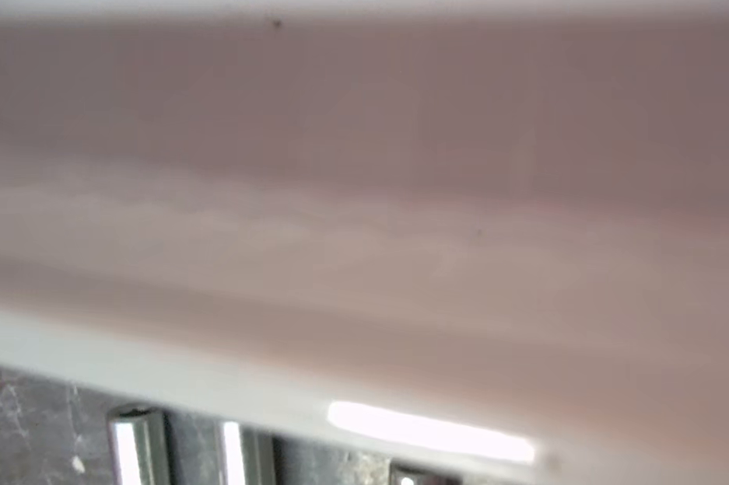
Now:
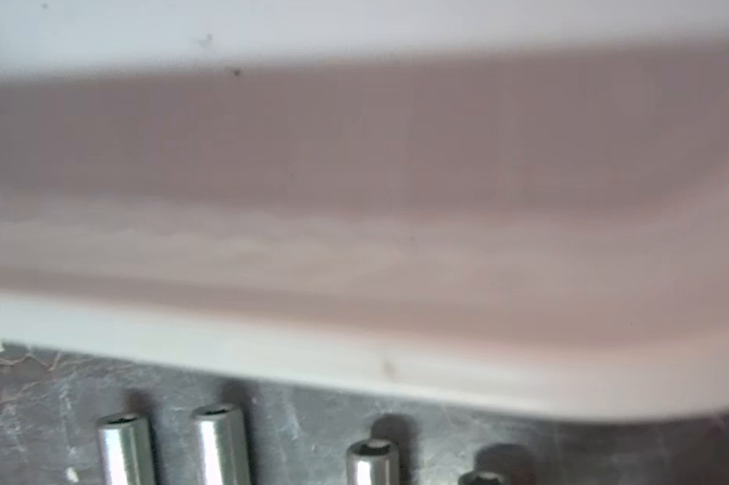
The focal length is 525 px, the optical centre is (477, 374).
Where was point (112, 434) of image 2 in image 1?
[124, 429]
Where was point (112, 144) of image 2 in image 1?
[128, 102]
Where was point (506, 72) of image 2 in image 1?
[606, 40]
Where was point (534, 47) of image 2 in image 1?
[643, 11]
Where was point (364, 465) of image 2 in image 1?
[407, 483]
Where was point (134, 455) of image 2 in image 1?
[148, 452]
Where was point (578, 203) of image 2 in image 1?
[683, 202]
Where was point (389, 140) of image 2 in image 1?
[457, 114]
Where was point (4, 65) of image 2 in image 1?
[4, 3]
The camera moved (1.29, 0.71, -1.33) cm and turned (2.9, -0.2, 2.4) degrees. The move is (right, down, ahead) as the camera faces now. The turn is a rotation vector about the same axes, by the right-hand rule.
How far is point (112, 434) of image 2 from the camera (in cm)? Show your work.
Same point in image 1: (124, 429)
Lens distortion: small
Without the rotation = (124, 429) rotated by (-2.9, 0.2, -2.4) degrees = (127, 471)
Parallax in y = 471 − 434 = 37 px
Pixels from centre = 471 − 374 = 97 px
Depth = (focal length × move down − pixels from centre × move ahead) / parallax = (525 × 0.71 − 97 × (-1.33)) / 37 = (372.75 − (-129.01)) / 37 = 501.76 / 37 = 13.6 cm
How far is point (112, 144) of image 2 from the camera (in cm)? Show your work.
Same point in image 1: (128, 102)
Lens distortion: small, but non-square pixels can throw off triangulation
Estimated depth ≈ 12.6 cm
